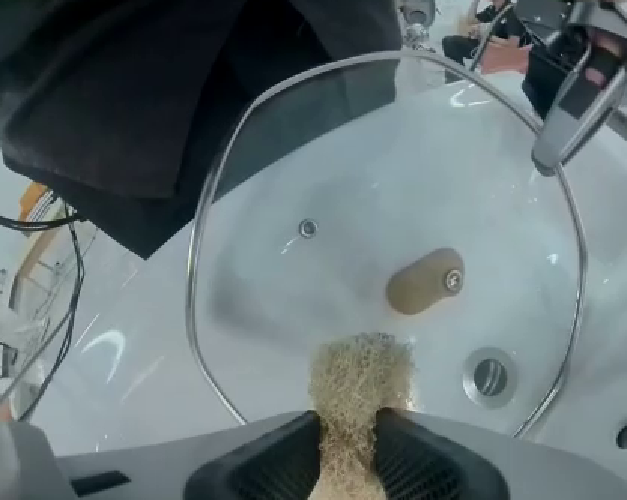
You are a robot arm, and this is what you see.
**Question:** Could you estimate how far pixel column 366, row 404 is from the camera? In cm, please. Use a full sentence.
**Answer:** As far as I can tell, pixel column 366, row 404 is 8.6cm from the camera.

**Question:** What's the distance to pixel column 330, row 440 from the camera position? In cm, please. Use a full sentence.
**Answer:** As far as I can tell, pixel column 330, row 440 is 8.3cm from the camera.

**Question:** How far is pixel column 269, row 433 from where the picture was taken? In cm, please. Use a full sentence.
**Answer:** The distance between the lens and pixel column 269, row 433 is 7.3cm.

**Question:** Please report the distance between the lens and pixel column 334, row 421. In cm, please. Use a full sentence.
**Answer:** As far as I can tell, pixel column 334, row 421 is 8.5cm from the camera.

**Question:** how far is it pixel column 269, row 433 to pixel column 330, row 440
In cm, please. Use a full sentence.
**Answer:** A string stretched from pixel column 269, row 433 to pixel column 330, row 440 would measure 3.2cm.

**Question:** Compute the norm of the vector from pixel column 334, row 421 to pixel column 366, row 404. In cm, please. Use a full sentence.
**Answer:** The Euclidean distance from pixel column 334, row 421 to pixel column 366, row 404 measures 1.7cm.

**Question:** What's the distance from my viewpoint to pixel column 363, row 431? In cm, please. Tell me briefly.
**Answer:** The scene depth at pixel column 363, row 431 is 8.1cm.

